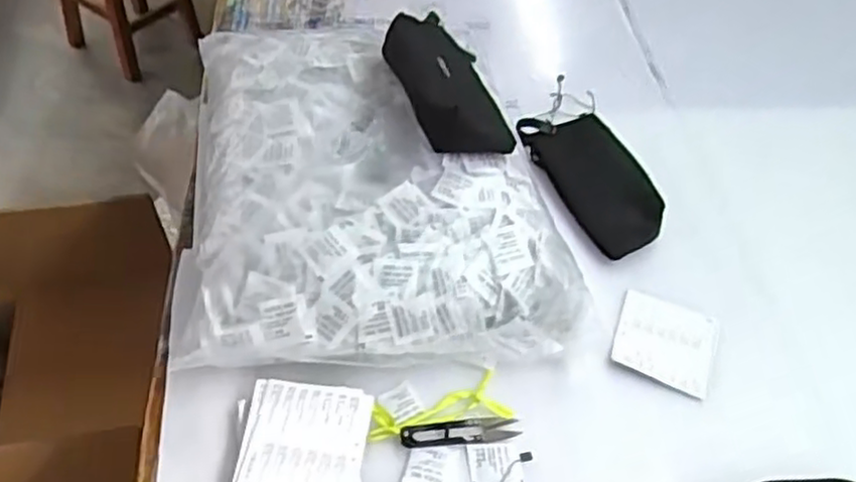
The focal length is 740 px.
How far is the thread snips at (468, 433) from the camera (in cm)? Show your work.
Endpoints: (400, 440), (520, 430)
Real size ~ 10.4 cm
Apparent size = sqrt((520 - 400)**2 + (440 - 430)**2) = 120 px
Distance from the camera = focal length * real size / apparent size = 740 * 10.4 / 120 = 64.1 cm
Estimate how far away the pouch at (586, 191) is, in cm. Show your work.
Endpoints: (533, 117), (632, 252)
Real size ~ 18.7 cm
Apparent size = sqrt((632 - 533)**2 + (252 - 117)**2) = 167 px
Distance from the camera = focal length * real size / apparent size = 740 * 18.7 / 167 = 82.9 cm
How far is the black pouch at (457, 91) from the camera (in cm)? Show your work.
Endpoints: (402, 12), (478, 154)
Real size ~ 16.7 cm
Apparent size = sqrt((478 - 402)**2 + (154 - 12)**2) = 161 px
Distance from the camera = focal length * real size / apparent size = 740 * 16.7 / 161 = 76.8 cm
